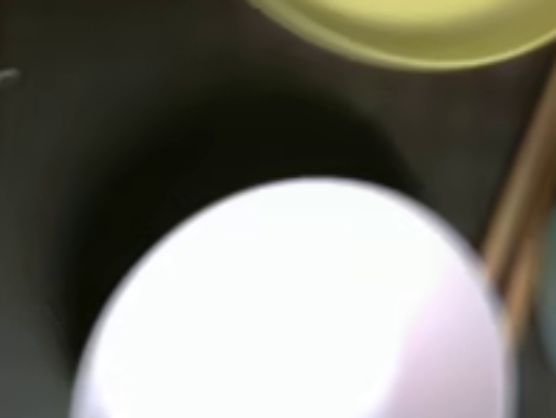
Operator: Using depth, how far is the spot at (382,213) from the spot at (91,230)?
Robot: 0.081m
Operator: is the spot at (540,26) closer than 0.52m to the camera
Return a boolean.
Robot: true
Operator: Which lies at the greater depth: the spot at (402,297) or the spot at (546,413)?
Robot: the spot at (546,413)
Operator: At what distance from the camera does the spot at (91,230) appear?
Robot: 0.256m
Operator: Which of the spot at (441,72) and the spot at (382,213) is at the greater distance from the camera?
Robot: the spot at (441,72)
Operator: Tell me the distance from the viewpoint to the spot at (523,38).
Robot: 0.285m
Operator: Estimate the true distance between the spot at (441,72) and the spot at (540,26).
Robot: 0.033m
